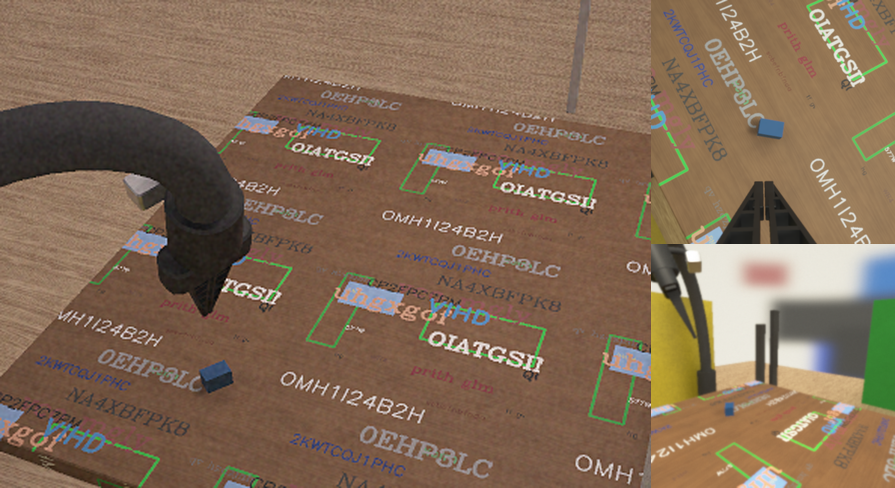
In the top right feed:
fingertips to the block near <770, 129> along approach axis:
192 millimetres
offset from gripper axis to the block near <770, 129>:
12 millimetres right, 0 millimetres up
